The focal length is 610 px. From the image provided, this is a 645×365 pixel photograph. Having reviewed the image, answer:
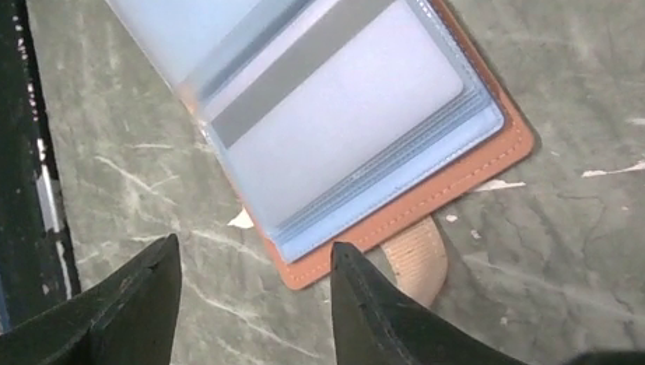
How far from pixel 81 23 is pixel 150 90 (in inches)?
2.10

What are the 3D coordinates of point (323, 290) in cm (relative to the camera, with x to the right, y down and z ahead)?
(0.0, 4.0, 23.0)

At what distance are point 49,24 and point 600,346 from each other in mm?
270

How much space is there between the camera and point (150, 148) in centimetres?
26.4

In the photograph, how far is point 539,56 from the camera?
0.604 ft

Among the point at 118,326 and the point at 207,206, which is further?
the point at 207,206

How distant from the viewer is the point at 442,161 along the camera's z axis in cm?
19.5

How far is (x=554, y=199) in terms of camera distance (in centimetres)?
18.7

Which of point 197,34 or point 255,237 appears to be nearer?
point 197,34

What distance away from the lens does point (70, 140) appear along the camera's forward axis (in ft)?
0.949

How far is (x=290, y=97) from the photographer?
8.39 inches

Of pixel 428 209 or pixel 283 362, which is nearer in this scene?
pixel 428 209

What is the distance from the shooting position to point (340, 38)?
20.1cm

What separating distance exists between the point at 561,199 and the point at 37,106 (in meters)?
0.248

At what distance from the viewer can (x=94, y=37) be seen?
0.273 m

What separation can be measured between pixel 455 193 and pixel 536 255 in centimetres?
3.1

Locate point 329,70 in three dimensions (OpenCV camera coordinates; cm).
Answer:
(0.2, -3.8, 20.4)

